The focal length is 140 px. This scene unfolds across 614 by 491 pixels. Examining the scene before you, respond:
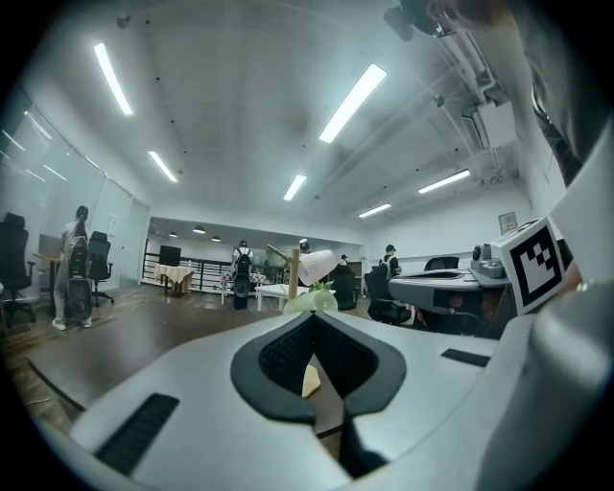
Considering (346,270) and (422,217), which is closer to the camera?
(346,270)

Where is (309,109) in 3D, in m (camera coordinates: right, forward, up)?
(0.016, 2.026, 2.330)

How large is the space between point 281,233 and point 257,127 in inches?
127.89

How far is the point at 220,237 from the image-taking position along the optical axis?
4901 millimetres

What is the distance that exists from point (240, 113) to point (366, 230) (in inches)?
234.68

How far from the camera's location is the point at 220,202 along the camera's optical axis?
13.476 feet

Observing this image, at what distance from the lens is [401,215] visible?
4687 mm

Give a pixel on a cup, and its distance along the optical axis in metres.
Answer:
(318, 265), 0.355 metres

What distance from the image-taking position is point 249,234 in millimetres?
5144

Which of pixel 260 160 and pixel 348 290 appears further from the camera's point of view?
pixel 260 160

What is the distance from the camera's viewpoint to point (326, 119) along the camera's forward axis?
2.193 metres

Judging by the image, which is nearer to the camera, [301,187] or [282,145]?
[282,145]

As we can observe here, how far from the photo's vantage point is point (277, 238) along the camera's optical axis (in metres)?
5.473

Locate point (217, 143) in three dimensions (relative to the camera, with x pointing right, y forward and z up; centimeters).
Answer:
(-213.7, 267.9, 231.6)

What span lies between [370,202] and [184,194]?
6.171m

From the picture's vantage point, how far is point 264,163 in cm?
347.2

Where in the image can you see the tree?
(293,272)

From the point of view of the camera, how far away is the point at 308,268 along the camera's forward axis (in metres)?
0.338

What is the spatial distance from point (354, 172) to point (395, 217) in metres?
2.671
